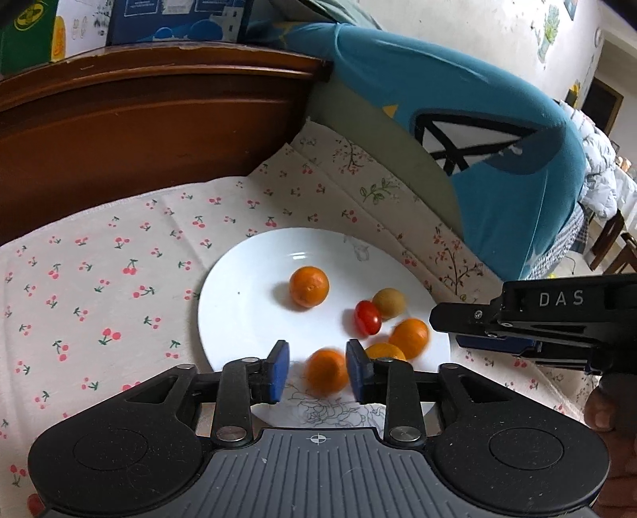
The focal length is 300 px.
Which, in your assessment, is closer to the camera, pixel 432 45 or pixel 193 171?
pixel 432 45

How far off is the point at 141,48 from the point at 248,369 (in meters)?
0.28

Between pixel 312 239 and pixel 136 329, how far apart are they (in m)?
0.18

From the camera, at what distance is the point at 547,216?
0.18 m

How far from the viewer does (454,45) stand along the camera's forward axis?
759 mm

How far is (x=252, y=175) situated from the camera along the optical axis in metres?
0.34

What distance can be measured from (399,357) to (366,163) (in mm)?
202

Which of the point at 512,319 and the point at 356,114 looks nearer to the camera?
the point at 512,319

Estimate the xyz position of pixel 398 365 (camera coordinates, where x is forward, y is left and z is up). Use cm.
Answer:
(10.2, -2.9, -3.3)

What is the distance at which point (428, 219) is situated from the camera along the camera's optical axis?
254mm

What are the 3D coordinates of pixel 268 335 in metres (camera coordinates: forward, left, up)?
(0.207, 0.037, -0.044)

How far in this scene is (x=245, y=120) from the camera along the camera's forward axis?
305mm

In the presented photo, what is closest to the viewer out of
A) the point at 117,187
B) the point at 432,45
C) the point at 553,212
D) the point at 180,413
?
the point at 180,413

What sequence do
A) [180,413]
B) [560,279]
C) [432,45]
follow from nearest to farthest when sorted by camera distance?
[180,413]
[560,279]
[432,45]

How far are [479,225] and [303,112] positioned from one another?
258mm

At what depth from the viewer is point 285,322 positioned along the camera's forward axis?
22.0cm

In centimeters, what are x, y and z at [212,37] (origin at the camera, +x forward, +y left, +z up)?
(33.9, 17.2, 38.0)

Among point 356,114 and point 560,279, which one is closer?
point 560,279

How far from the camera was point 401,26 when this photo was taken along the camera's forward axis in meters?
0.65

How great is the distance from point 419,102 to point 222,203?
22.6 centimetres

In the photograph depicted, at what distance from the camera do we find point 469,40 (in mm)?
764

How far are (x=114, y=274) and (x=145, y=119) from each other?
0.16m

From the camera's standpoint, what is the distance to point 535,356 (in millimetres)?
154
